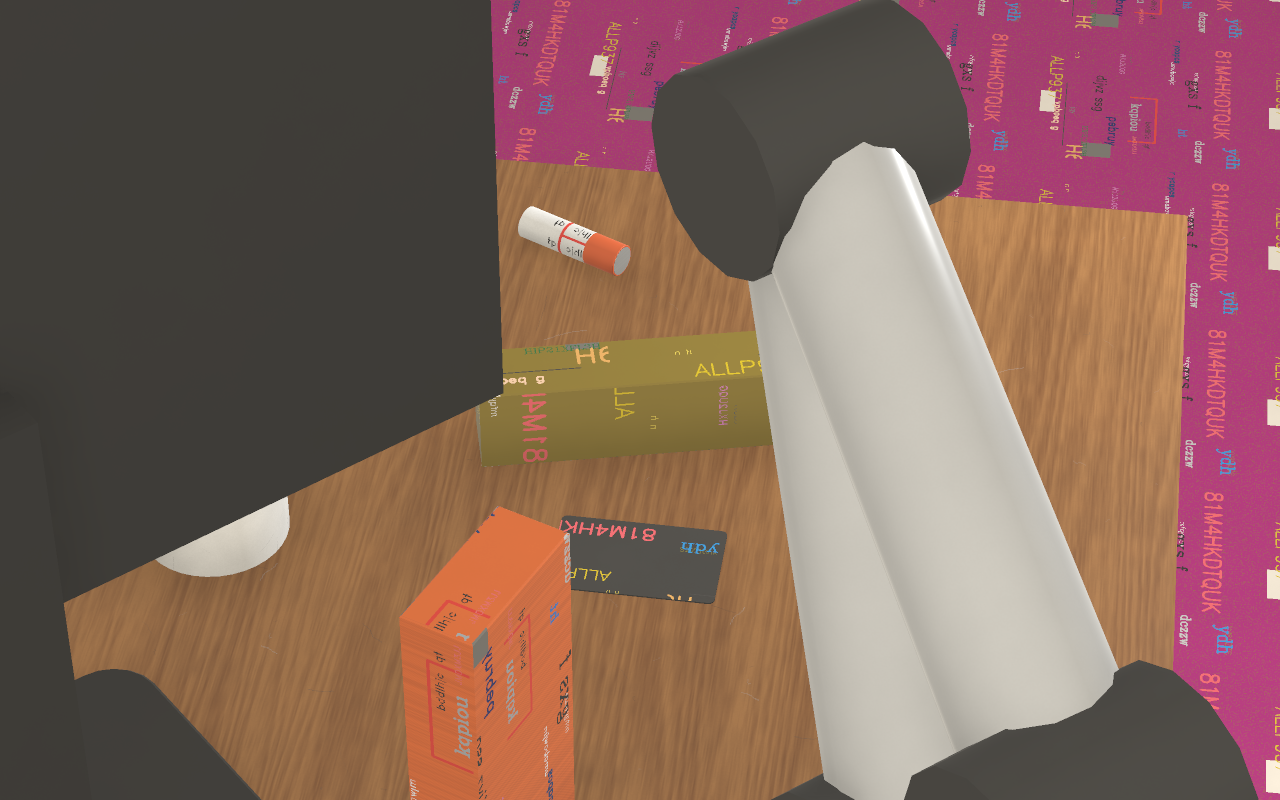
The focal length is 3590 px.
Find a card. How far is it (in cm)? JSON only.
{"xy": [644, 559], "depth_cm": 182.3}
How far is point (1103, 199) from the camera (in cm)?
340.8
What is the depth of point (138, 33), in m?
1.44
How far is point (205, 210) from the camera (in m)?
1.51
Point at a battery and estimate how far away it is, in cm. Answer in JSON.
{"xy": [574, 241], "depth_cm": 200.0}
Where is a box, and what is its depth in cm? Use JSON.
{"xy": [626, 399], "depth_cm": 185.9}
